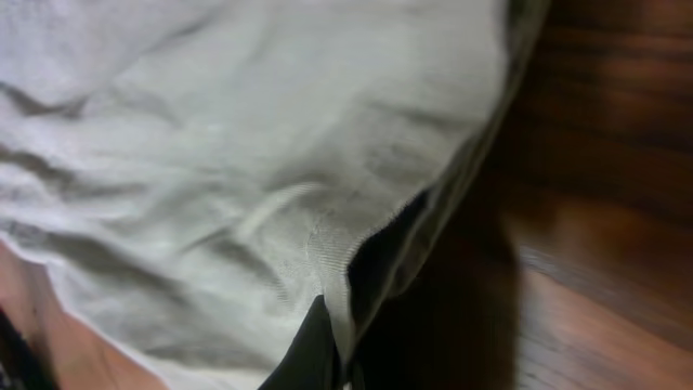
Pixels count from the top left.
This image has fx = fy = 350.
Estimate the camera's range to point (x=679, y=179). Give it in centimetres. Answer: 8.5
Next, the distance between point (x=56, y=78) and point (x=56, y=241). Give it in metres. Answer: 0.116
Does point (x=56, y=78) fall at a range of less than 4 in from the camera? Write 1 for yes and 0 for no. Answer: 0
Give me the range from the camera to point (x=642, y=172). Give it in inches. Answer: 3.5
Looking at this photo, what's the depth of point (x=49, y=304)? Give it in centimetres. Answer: 39.0
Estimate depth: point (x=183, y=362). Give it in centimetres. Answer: 20.1
